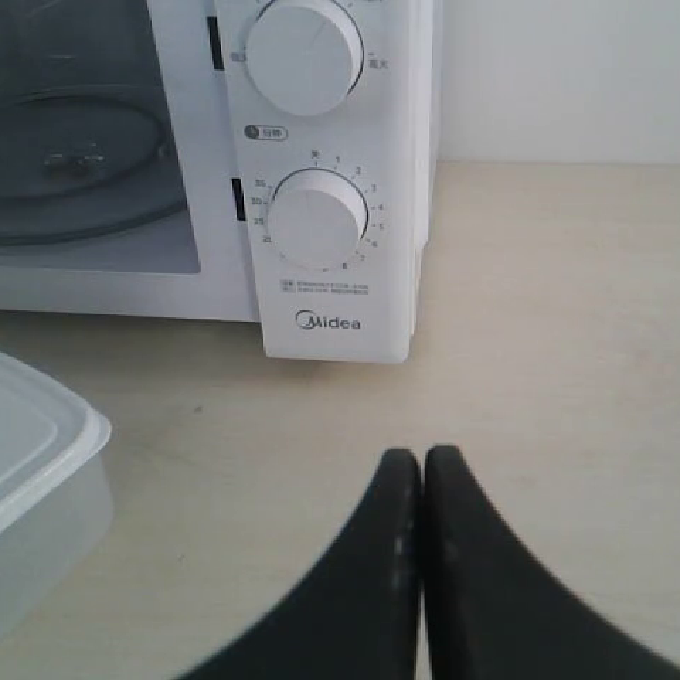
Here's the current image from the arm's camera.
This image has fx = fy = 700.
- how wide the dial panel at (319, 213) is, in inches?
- 1.7 in
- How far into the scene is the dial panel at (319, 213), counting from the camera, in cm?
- 32.5 cm
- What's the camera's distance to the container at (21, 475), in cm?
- 27.2 cm
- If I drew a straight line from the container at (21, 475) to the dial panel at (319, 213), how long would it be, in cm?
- 16.1 cm
